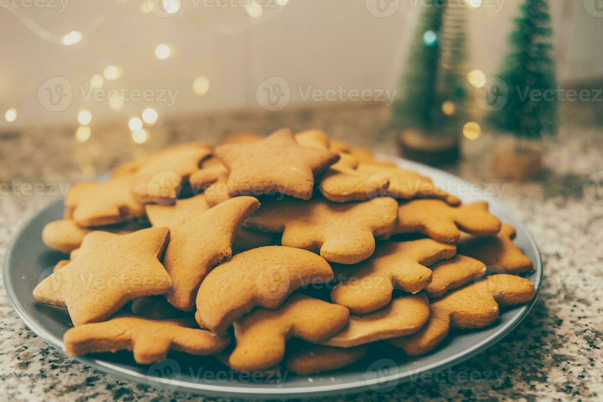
what length is the wooden tree base at (428, 147)
Round it. 0.05 m
Farther one, the wooden tree base at (428, 147) or the plate rim? The wooden tree base
